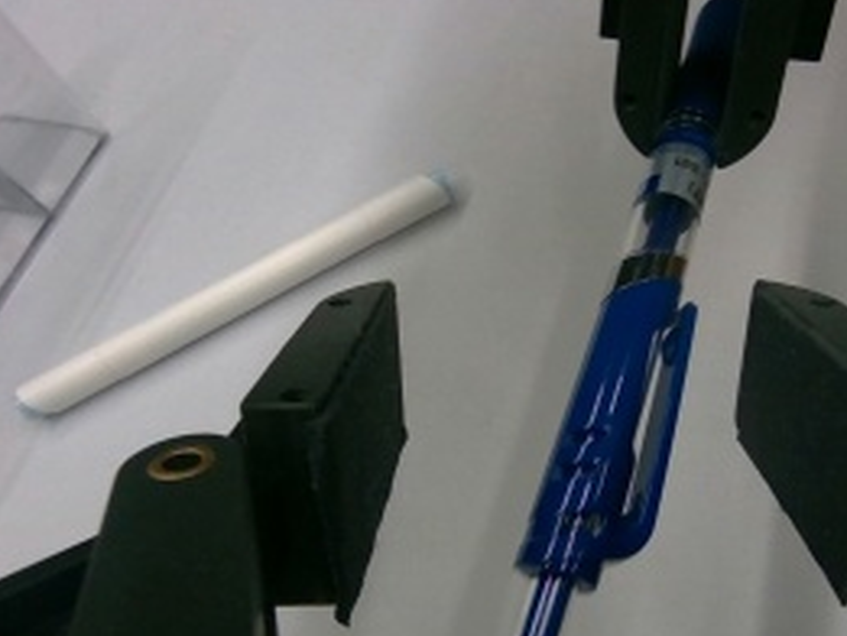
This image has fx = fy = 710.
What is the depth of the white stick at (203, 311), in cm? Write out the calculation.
Physical size ≈ 14.4 cm
Opposite edges: (24, 407), (446, 184)
Apparent size = √((446 − 24)² + (407 − 184)²) = 477 px
Depth = focal length × physical size ÷ apparent size = 710 × 14.4 ÷ 477 = 21.4 cm
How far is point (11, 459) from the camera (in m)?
0.21
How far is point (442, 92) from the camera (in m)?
0.25
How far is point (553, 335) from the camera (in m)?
0.20
